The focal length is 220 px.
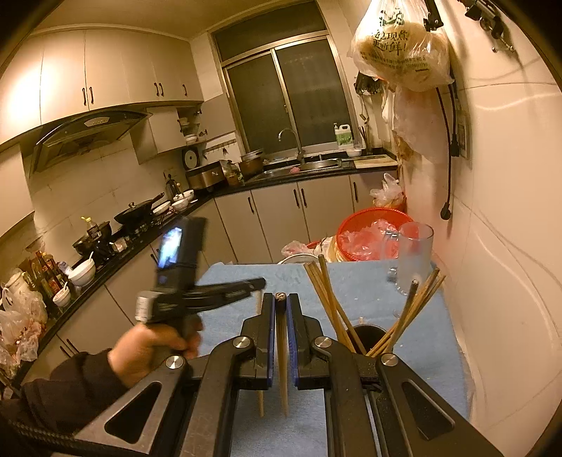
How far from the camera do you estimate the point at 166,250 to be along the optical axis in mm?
205

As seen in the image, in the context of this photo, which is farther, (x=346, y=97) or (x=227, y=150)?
(x=227, y=150)

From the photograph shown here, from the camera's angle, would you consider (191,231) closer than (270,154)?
Yes

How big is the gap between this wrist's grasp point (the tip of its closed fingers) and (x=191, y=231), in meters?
0.12

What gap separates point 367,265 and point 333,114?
1.67 metres

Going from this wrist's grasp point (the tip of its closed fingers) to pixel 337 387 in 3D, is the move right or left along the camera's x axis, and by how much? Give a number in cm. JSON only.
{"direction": "right", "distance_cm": 1.7}

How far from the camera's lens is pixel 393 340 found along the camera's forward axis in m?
0.20

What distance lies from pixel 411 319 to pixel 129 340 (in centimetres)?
30.4

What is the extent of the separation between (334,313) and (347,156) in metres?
1.74

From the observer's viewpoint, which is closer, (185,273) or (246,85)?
(185,273)

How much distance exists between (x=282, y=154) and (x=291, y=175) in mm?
629

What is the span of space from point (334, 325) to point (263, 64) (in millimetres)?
2225

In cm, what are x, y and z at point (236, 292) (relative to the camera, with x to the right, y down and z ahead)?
(-4.1, 5.0, 21.1)

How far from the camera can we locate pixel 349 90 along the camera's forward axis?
1419 mm

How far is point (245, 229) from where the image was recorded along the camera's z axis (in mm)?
1772

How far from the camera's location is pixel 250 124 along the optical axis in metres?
1.91

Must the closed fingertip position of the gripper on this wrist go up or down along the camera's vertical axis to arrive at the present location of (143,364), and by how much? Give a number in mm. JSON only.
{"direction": "down", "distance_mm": 88}

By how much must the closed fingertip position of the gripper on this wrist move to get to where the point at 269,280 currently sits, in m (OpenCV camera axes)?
(-0.024, 0.068, 0.464)

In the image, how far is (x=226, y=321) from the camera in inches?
19.17

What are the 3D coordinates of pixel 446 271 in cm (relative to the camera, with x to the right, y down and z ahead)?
(56.3, 9.5, 54.9)

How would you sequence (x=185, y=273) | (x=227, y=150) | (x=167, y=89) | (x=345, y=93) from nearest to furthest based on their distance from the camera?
(x=185, y=273), (x=167, y=89), (x=345, y=93), (x=227, y=150)

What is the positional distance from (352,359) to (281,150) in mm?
2128

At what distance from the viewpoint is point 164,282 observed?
0.629 ft

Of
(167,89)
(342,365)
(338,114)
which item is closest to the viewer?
(342,365)

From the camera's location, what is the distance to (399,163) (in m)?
1.08

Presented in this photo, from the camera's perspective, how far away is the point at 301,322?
93 millimetres

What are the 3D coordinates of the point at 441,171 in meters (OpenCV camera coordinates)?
(0.522, -0.228, 0.509)
